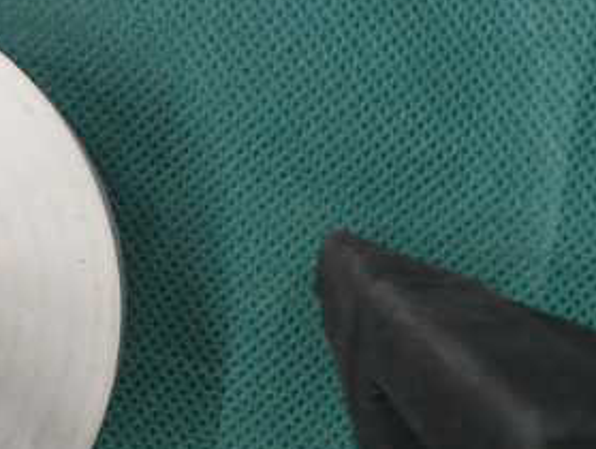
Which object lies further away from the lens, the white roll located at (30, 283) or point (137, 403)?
Point (137, 403), it's more distant.
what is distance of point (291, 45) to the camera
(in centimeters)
That's 17.0 centimeters.
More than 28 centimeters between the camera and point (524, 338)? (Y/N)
N
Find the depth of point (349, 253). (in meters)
The depth is 0.151 meters.
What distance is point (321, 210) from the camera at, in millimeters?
I'd say 170 millimeters.
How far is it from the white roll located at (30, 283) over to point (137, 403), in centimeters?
That's roughly 2.8 centimeters.
